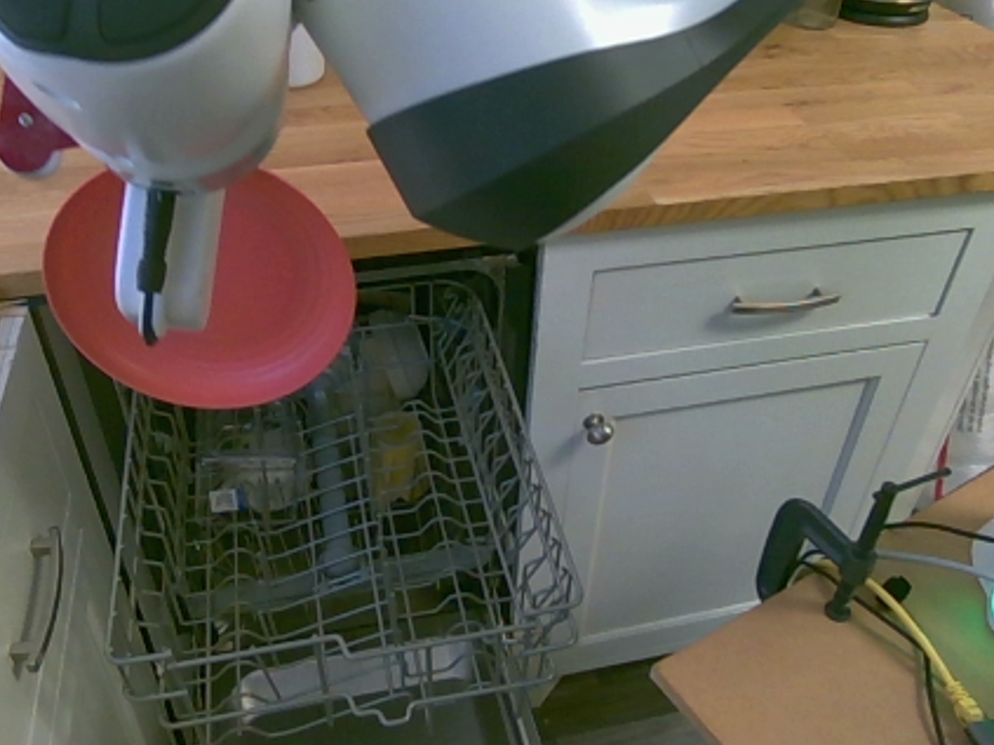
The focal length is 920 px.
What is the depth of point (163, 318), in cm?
40.5
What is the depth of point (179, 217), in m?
0.385
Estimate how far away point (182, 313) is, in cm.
39.7
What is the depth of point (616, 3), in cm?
26.9
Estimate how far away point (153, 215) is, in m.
0.366
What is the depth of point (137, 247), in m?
0.382
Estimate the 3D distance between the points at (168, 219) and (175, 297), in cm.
3.5
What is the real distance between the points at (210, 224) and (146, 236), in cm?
5.8
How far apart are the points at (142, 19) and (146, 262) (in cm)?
16.5
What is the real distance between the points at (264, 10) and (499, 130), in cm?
7.2
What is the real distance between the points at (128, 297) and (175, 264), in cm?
2.5
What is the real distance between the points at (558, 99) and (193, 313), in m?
0.217
